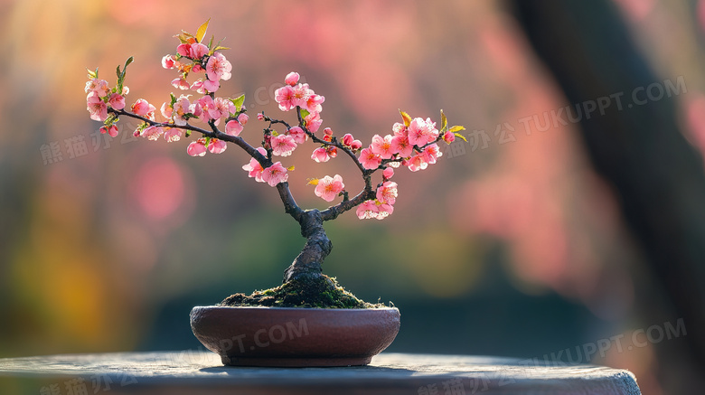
- If you measured straight from the ceramic pot near [294, 334] to the pink flower cluster near [300, 100] with a ruler, what would you get?
A. 0.221 metres
B. 0.398 metres
- A.
- Quick one: depth of the surface at [623, 209]?
A. 1.329 metres
B. 1.864 metres
C. 0.947 metres
- A.
- Please verify whether the lens is less than 0.7 metres from the bonsai tree near [272, 148].
A. Yes
B. No
- B.
- How far is it from the surface at [537, 3] over to the bonsai tree near [272, 148]?
A. 0.447 metres
B. 0.716 metres
- A.
- Compute the depth of the gnarled trunk near [310, 249] in camera coordinates.
A. 0.704 metres
B. 1.026 metres
- B.
